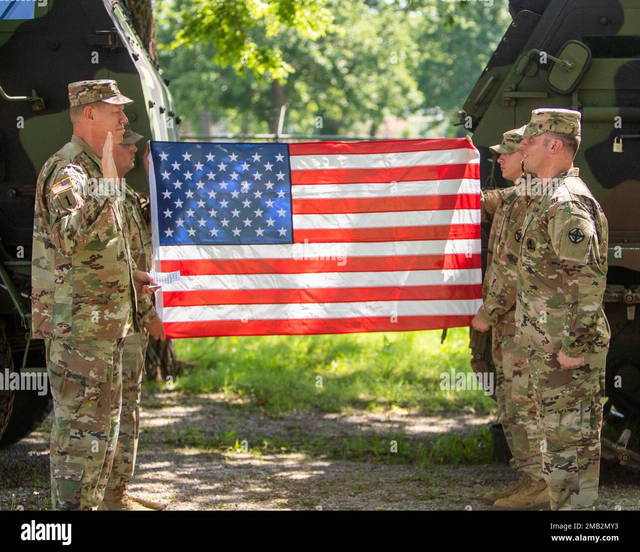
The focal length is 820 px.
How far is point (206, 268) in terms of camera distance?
5.14 metres

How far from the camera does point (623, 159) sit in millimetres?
5051

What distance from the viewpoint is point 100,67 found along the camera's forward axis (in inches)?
200

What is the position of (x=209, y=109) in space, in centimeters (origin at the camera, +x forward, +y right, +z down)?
(2715, -362, -546)

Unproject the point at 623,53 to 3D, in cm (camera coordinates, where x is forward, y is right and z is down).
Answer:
(511, 188, -138)

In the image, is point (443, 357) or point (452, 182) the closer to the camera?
point (452, 182)

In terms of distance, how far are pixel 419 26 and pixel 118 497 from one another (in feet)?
91.1

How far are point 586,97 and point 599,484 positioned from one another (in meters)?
2.47

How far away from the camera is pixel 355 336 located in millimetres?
10297

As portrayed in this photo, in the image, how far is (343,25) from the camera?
25.7 metres

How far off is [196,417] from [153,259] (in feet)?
8.41

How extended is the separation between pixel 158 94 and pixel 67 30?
74 centimetres

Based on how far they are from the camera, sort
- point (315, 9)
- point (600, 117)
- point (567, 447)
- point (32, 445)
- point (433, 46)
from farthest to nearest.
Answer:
point (433, 46) > point (315, 9) > point (32, 445) > point (600, 117) > point (567, 447)

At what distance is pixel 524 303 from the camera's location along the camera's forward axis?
4.31 metres

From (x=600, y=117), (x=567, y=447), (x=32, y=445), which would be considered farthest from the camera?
(x=32, y=445)

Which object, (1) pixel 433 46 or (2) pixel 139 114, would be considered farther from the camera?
(1) pixel 433 46

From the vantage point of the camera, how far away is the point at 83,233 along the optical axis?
3820mm

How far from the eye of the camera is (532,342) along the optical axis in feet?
13.8

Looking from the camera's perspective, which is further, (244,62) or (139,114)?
(244,62)

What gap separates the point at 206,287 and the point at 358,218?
41.8 inches

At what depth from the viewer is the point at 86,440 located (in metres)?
4.05

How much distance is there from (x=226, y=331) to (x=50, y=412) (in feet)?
9.08
